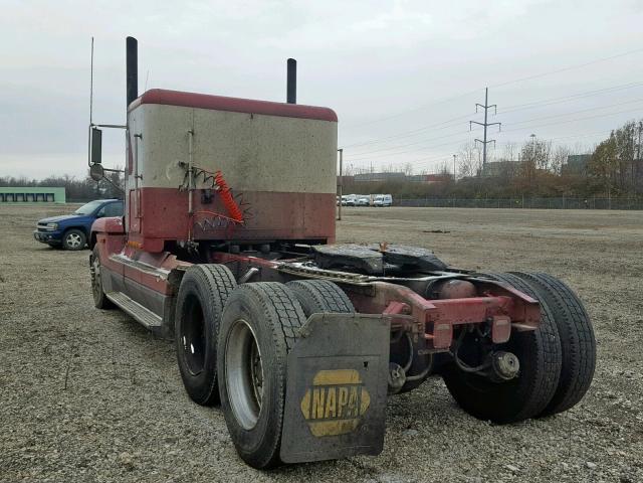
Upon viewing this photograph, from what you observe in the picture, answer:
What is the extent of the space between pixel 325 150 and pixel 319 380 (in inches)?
161

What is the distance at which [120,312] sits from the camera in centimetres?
866

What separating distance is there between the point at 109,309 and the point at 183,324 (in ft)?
13.6

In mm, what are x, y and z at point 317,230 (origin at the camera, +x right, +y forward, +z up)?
(-39, 6953, 118)

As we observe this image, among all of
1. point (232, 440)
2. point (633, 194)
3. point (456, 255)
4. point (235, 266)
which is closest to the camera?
point (232, 440)

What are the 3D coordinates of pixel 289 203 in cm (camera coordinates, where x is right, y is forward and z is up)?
(-35, 677, 41)

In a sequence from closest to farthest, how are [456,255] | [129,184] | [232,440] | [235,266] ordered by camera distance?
[232,440], [235,266], [129,184], [456,255]

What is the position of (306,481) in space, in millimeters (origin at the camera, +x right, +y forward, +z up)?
(-80, 3398, -1313)

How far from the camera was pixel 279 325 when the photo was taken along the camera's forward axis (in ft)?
11.1

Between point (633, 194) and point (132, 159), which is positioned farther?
point (633, 194)

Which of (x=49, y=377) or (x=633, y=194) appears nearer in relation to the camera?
(x=49, y=377)

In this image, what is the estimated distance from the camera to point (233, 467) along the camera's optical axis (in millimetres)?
3584

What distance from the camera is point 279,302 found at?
3553mm

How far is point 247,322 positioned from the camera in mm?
3666

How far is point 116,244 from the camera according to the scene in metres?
8.02

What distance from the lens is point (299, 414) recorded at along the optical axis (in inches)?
125

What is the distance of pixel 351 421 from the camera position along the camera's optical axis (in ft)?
10.7

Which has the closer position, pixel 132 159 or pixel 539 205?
pixel 132 159

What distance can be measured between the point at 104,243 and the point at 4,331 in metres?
1.70

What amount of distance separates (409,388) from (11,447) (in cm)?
250

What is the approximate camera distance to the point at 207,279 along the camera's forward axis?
4.73m

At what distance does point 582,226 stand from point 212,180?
28150 millimetres

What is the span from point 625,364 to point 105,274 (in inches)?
247
